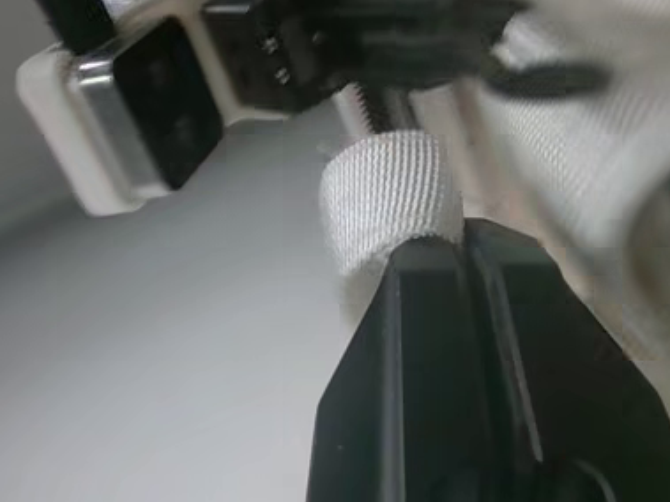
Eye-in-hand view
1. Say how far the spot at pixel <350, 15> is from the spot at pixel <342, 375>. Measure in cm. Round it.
The distance is about 15 cm.
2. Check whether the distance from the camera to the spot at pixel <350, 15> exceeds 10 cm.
Yes
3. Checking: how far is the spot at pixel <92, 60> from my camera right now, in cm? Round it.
I'd estimate 18 cm.
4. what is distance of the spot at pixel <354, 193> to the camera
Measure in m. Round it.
The depth is 0.10 m.
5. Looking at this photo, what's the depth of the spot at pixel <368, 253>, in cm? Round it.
About 9 cm from the camera.
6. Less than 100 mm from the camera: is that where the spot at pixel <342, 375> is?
Yes
